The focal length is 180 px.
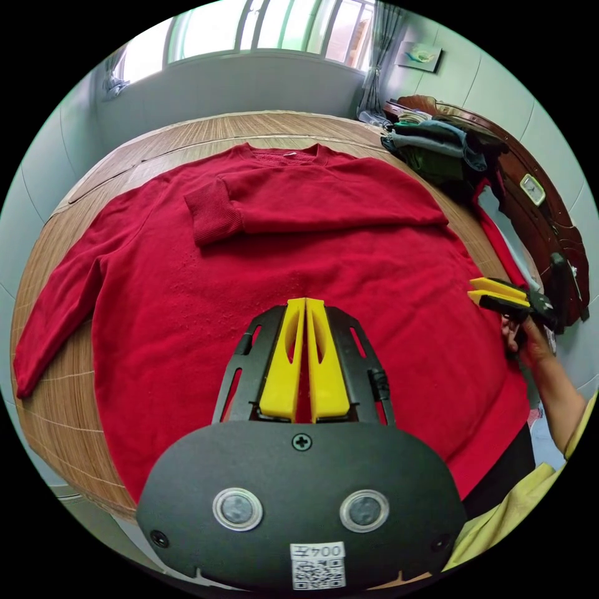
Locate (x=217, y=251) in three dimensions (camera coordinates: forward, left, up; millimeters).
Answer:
(172, 91, 58)

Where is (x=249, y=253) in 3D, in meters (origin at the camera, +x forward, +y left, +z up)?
(0.178, 0.055, 0.055)

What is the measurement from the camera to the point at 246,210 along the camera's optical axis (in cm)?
17.5

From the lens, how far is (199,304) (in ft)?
0.478

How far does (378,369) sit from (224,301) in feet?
0.442

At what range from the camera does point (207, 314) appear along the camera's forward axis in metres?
0.143

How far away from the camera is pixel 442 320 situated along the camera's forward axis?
18.3 cm

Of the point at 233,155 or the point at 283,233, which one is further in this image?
the point at 233,155

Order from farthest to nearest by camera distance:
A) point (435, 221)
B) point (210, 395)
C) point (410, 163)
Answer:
point (410, 163), point (435, 221), point (210, 395)

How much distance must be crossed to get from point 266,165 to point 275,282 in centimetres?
26.6

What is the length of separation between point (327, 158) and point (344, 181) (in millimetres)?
145

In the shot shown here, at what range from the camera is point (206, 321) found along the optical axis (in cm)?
14.1

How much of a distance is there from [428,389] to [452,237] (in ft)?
1.056

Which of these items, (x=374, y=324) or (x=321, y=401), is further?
(x=374, y=324)

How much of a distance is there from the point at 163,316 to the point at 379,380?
0.177 m

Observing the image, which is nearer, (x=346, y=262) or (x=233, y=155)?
(x=346, y=262)

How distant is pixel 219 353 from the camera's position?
13.2cm

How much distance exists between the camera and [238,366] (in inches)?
2.98

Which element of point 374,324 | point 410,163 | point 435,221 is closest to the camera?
point 374,324

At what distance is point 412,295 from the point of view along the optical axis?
0.190 metres

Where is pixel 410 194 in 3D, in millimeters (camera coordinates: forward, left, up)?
(278, -222, 225)

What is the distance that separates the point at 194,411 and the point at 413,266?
0.292m

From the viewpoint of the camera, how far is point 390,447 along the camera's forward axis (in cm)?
4.2
